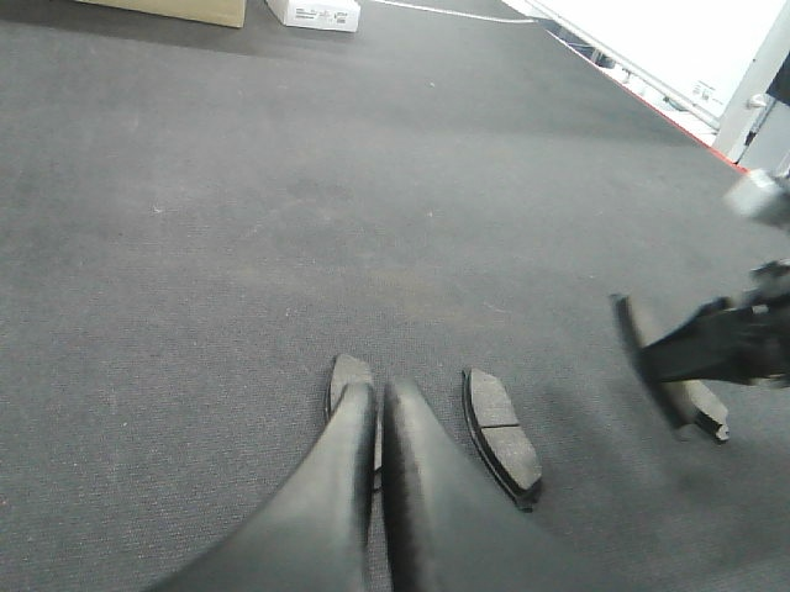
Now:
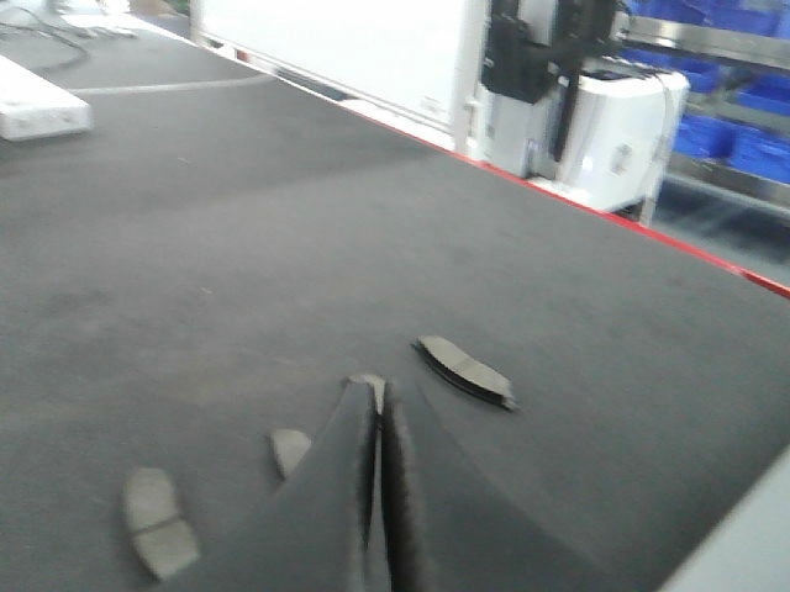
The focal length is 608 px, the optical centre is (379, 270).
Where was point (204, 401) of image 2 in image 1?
[410, 317]
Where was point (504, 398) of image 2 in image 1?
[717, 427]
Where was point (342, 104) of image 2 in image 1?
[601, 68]
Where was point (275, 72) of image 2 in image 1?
[541, 20]
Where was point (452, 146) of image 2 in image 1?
[712, 141]
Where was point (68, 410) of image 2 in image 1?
[296, 281]
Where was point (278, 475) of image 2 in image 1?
[465, 411]
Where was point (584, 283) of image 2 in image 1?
out of view
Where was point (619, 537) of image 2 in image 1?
out of view
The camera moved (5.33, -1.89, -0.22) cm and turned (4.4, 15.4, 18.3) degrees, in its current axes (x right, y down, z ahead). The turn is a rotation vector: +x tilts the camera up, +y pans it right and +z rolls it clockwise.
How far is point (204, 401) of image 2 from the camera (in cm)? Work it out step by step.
In image 1: (410, 317)
Lens distortion: small
Without the rotation = (410, 317) rotated by (-4.4, -15.4, -18.3) degrees = (268, 379)
Disparity in x = 268 − 204 = 64 px
Pixels from centre = 268 − 379 = -111 px
Depth = (focal length × move right − pixels from centre × move ahead) / disparity = (608 × 5.33 − (-111) × (-0.22)) / 64 = (3240.64 − 24.42) / 64 = 3216.22 / 64 = 50.3 cm
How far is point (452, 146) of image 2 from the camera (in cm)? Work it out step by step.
In image 1: (712, 141)
Lens distortion: small
Without the rotation = (712, 141) rotated by (-4.4, -15.4, -18.3) degrees = (479, 135)
Disparity in x = 479 − 452 = 27 px
Pixels from centre = 479 − 379 = 100 px
Depth = (focal length × move right − pixels from centre × move ahead) / disparity = (608 × 5.33 − 100 × (-0.22)) / 27 = (3240.64 − (-22)) / 27 = 3262.64 / 27 = 120.8 cm
